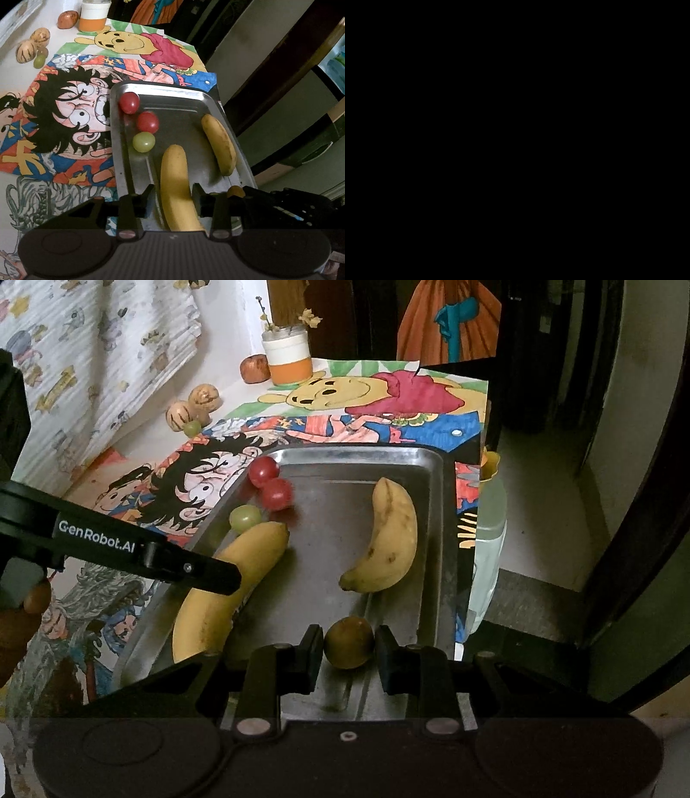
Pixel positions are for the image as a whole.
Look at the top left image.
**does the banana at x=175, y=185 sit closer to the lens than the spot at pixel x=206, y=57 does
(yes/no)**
yes

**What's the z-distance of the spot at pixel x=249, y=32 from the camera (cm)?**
Along the camera's viewing axis, the spot at pixel x=249, y=32 is 95.4 cm out.

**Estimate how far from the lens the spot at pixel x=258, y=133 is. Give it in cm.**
The camera depth at the spot at pixel x=258, y=133 is 80.2 cm.

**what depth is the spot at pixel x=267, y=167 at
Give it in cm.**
The camera depth at the spot at pixel x=267, y=167 is 70.8 cm.

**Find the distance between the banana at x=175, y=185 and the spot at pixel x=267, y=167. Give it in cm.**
The straight-line distance between the banana at x=175, y=185 and the spot at pixel x=267, y=167 is 71.9 cm.

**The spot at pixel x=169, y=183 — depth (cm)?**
The picture puts the spot at pixel x=169, y=183 at a depth of 16.6 cm.

